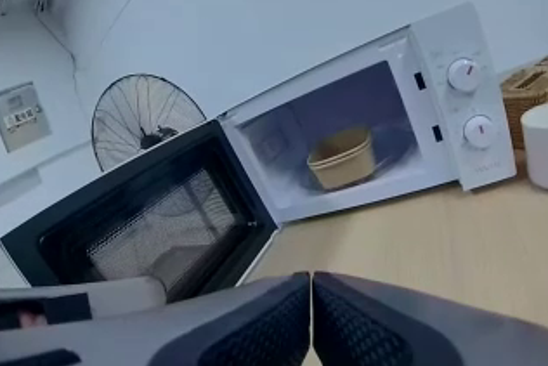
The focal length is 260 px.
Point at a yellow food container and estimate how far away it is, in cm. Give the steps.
Pixel: (344, 160)
Edge pixels: (313, 174), (370, 145)
Size in the image = sqrt((370 - 313)^2 + (174 - 145)^2) = 64 px
Physical size ≈ 11.1 cm
Depth = focal length * physical size / size in the image = 260 * 11.1 / 64 = 45.1 cm
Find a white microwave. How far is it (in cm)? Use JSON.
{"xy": [448, 104], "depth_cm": 31.6}
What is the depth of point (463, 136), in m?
0.324
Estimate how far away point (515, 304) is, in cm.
18.5
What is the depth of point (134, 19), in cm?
163.9
